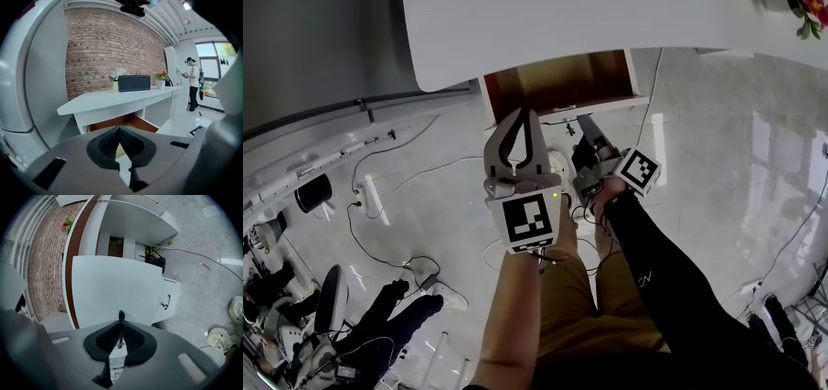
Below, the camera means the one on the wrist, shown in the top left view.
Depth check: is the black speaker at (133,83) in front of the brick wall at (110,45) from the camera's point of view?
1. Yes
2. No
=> 1.
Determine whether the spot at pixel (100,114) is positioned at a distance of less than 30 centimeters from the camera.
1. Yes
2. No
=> 1.
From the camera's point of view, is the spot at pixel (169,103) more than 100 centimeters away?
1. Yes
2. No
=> 2.
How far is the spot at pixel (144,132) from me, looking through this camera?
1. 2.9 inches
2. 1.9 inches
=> 1.
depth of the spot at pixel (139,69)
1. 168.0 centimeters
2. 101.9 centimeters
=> 2.
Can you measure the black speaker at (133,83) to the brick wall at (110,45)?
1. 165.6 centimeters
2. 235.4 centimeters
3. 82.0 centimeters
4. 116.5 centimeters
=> 3.
